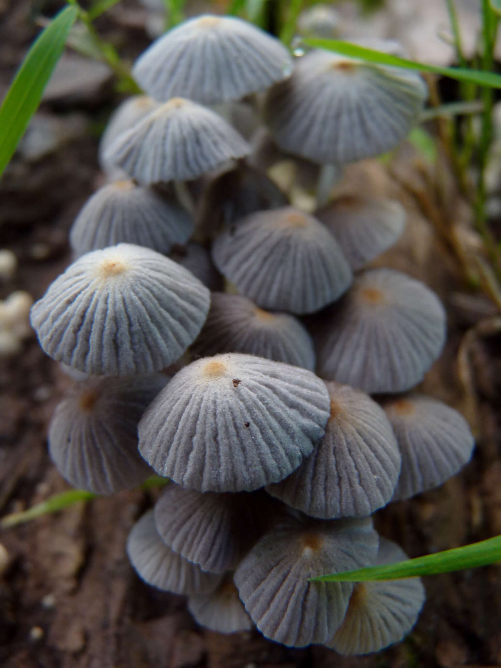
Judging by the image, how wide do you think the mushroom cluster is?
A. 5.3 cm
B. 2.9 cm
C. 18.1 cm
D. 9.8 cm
B

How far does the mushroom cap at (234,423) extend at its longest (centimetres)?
1.2 cm.

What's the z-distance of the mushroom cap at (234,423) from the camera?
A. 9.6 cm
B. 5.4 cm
B

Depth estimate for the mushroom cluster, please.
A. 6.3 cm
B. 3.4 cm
A

